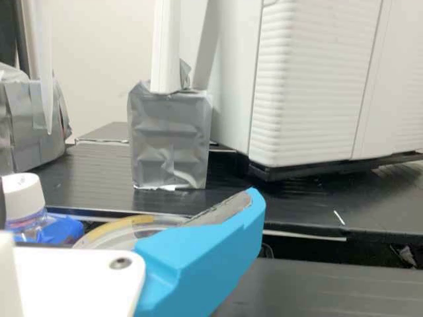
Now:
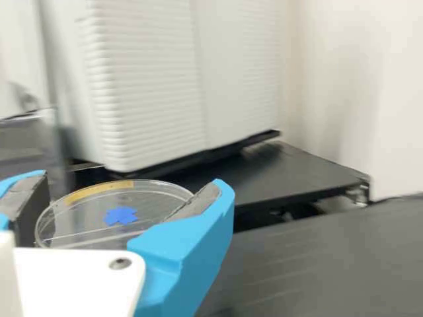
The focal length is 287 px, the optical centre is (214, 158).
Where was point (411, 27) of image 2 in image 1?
out of view
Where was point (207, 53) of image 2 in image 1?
[381, 54]
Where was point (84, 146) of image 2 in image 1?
[223, 132]
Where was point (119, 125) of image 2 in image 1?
[277, 118]
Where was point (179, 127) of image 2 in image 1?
[331, 131]
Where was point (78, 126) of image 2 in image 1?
[222, 112]
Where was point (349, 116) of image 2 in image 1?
out of view
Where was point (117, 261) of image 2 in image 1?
on the gripper
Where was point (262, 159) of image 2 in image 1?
[406, 183]
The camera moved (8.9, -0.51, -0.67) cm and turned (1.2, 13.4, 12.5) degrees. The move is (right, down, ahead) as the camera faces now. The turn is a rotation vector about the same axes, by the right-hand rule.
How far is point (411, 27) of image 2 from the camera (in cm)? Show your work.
Match in image 1: out of view, so can't triangulate
Depth ≈ 35.8 cm
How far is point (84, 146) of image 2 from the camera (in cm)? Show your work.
Match in image 1: (223, 132)
Lens distortion: small
Without the rotation = (223, 132) rotated by (-1.2, -13.4, -12.5) degrees = (150, 144)
Shift in x = 150 - 84 = 66 px
Pixels from centre = 150 - 214 = -64 px
Depth = (focal length * move right - pixels from centre * move ahead) / shift = (287 * 8.9 - (-64) * (-0.67)) / 66 = (2554.3 - 42.88) / 66 = 2511.42 / 66 = 38.1 cm
